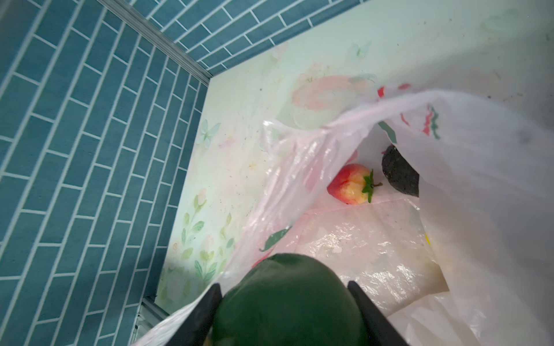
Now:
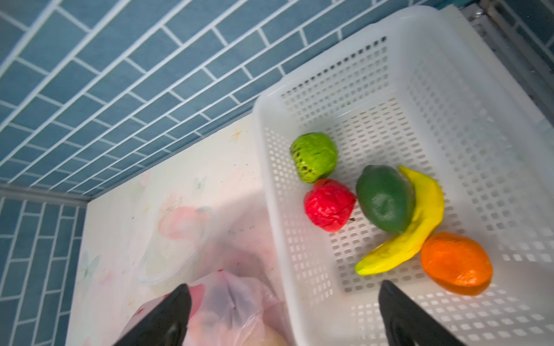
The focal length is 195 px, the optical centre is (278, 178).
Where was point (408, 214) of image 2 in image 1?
out of view
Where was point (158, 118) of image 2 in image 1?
out of view
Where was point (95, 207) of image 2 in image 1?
[217, 83]
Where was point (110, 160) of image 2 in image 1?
[251, 22]
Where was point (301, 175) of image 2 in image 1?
out of view
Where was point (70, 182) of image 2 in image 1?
[205, 48]
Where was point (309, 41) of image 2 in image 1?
out of view
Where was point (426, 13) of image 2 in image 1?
out of view
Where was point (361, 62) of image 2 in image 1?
out of view
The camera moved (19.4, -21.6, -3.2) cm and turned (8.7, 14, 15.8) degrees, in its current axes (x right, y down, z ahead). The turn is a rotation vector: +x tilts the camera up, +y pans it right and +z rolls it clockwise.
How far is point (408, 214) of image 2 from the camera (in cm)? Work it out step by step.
In image 1: out of view, so can't triangulate
Depth by eye ~ 24.2 cm
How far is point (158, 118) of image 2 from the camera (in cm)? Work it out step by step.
In image 1: out of view, so can't triangulate
Depth by eye ~ 47.2 cm
